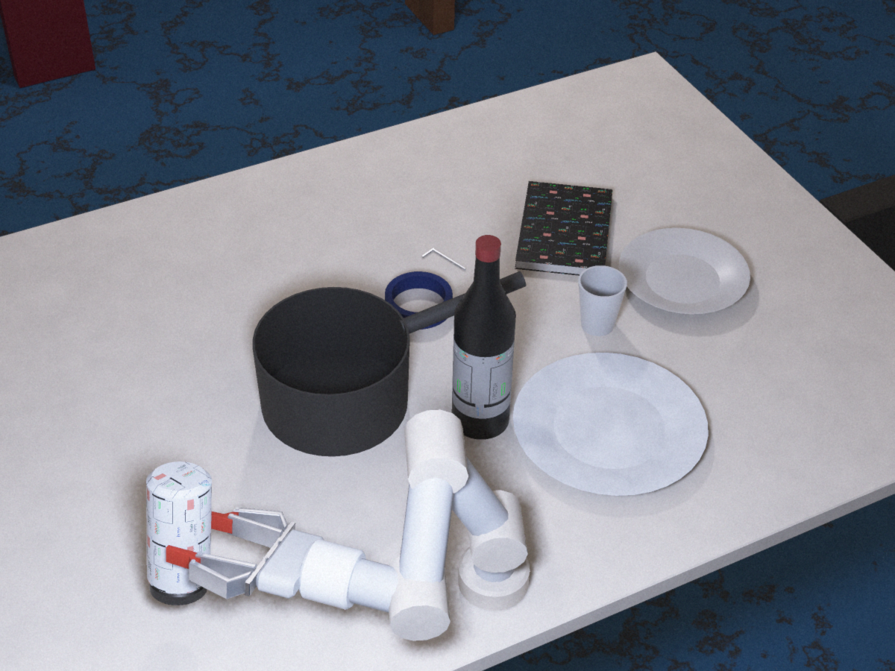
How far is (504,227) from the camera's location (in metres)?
2.222

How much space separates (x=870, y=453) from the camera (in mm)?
1903

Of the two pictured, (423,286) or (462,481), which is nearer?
(462,481)

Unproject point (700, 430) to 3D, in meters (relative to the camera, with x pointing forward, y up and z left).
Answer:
(1.909, -0.123, -0.328)

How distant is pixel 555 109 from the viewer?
2445mm

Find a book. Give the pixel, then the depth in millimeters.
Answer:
(564, 228), 2197 millimeters

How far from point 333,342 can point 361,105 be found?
161.0cm

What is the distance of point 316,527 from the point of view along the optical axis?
180.2 centimetres

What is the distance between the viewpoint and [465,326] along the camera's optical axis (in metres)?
1.788

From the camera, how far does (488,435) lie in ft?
6.256

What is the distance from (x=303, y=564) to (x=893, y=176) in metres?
1.878

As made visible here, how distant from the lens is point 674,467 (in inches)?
73.42

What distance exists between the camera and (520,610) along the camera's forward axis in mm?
1718

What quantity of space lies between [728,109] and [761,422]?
1738 mm

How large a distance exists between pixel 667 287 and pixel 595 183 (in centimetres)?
26.1

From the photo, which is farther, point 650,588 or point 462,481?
point 650,588

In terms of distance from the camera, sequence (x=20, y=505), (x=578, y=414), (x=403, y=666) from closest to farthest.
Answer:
(x=403, y=666), (x=20, y=505), (x=578, y=414)

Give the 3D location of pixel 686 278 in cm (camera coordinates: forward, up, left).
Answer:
(213.9, 8.3, -34.7)

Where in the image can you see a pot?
[339,361]
